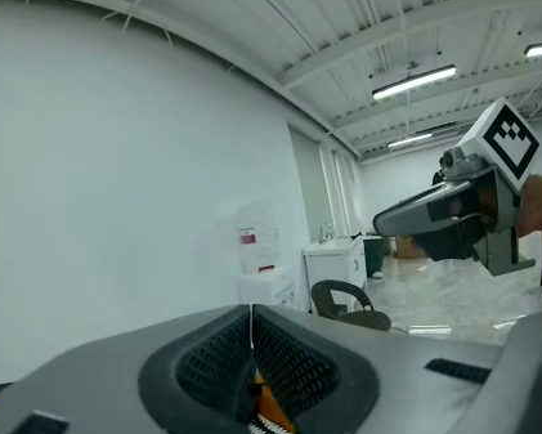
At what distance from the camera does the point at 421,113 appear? 3.948 metres
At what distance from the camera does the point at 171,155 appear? 1.145 metres
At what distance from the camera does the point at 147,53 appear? 1.028 metres
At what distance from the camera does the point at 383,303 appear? 2.228 metres
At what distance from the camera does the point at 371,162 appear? 5.721 metres
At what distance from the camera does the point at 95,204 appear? 0.751 metres
